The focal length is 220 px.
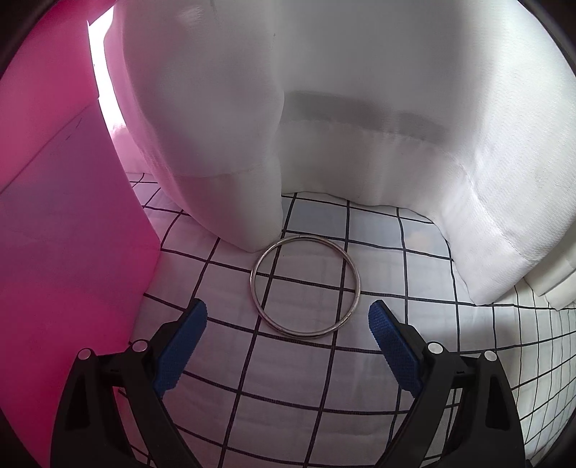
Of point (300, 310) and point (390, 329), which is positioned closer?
point (390, 329)

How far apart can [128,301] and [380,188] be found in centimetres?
20.7

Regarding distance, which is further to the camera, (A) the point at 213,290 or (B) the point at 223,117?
(A) the point at 213,290

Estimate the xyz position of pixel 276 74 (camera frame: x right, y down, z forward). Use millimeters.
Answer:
(-5, -77, 81)

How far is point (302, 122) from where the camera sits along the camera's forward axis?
141 millimetres

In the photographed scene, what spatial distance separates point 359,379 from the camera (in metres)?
0.108

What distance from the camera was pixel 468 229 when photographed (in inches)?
4.60

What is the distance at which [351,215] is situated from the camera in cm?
17.6

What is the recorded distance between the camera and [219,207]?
0.128 meters

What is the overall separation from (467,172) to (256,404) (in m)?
0.197

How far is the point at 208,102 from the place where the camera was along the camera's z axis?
0.075 meters

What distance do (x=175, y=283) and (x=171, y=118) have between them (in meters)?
0.110

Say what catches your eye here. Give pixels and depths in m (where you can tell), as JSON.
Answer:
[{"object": "pink box", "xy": [64, 215]}, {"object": "silver bangle", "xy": [305, 287]}, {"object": "white grid-patterned cloth", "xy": [413, 273], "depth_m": 0.145}]

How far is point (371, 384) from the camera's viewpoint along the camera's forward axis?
10.5cm

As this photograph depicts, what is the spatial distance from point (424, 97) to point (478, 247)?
107 mm

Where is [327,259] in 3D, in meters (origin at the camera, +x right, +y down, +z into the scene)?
(0.027, 0.012, 0.153)

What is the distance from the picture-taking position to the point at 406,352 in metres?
0.069
